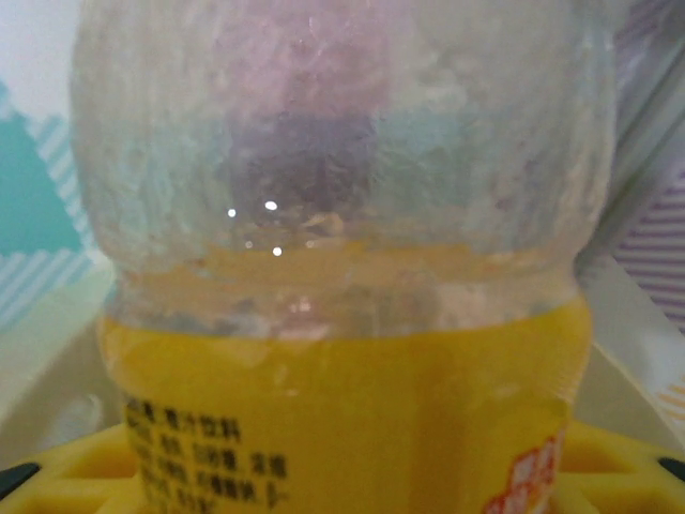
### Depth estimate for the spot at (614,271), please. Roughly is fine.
310 mm

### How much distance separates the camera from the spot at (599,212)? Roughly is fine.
292 mm

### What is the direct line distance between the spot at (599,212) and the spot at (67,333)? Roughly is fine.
323 mm

